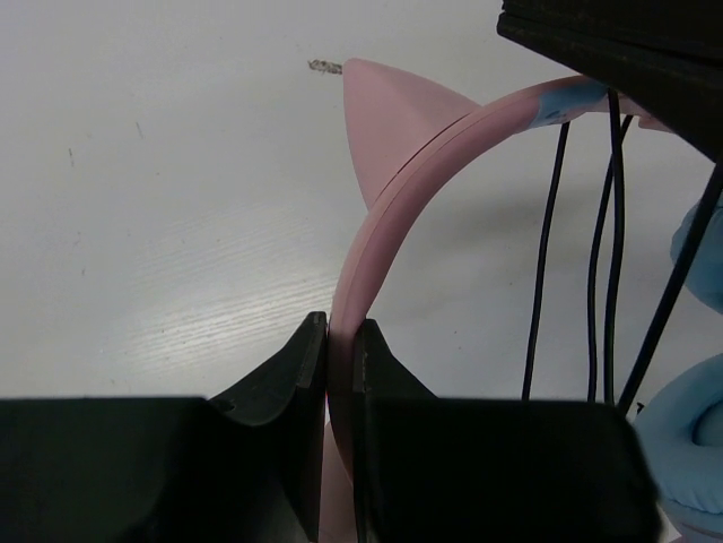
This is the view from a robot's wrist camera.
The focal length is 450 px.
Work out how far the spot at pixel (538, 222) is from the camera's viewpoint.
15.2in
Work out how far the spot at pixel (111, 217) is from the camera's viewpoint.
15.1in
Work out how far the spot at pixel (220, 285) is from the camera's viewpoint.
15.0in
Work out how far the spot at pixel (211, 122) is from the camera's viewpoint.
15.4in
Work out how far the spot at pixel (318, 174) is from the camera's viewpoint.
15.3in
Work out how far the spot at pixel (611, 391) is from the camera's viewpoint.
14.5in
